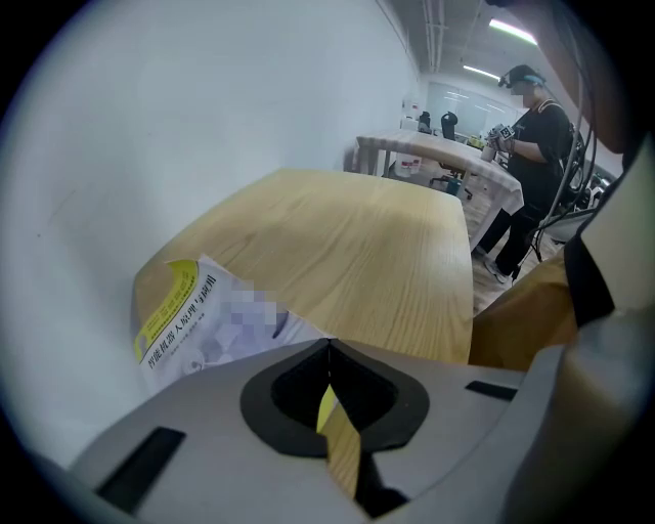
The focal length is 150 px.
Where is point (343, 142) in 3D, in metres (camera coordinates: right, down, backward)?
(0.105, -0.764, -0.830)

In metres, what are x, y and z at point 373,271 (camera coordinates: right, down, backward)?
(0.061, 0.011, -0.197)

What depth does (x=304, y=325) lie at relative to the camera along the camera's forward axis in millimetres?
142

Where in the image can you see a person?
(531, 134)

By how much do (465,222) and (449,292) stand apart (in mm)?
196

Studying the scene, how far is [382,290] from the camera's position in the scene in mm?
179

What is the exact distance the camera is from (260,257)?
232 mm

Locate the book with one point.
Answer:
(204, 329)

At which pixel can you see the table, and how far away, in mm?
[348,246], 231 mm

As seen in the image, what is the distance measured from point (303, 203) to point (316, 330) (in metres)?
0.28

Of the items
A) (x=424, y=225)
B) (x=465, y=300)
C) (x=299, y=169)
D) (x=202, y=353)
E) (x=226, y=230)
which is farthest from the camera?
(x=299, y=169)

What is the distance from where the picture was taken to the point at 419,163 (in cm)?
197.3

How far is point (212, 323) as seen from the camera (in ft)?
0.48

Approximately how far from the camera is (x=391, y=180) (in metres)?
0.38

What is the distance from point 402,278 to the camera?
0.19m

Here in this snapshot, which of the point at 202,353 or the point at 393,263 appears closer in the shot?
the point at 202,353

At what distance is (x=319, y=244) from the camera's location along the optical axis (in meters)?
0.24

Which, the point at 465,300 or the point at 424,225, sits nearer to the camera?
the point at 465,300

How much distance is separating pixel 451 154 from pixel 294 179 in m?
0.87

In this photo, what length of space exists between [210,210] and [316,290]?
42.6 centimetres
